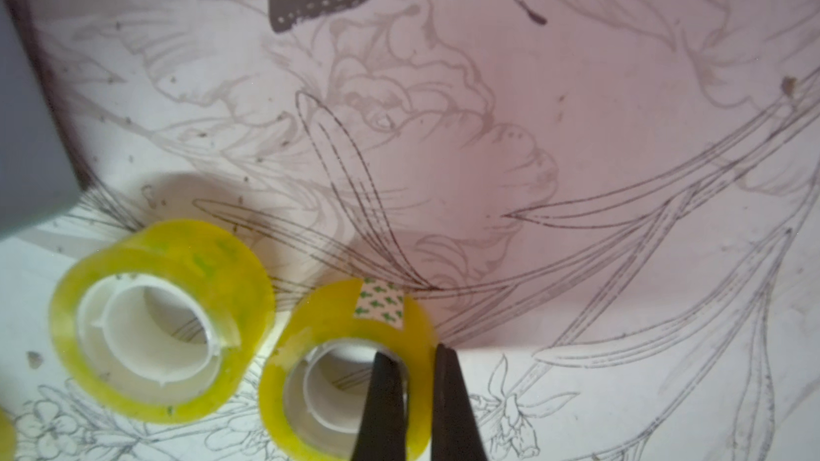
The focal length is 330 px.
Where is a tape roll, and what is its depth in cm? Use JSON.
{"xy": [164, 306], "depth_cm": 10.2}
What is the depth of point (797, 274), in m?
0.098
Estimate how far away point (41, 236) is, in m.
0.096
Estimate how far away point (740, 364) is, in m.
0.105
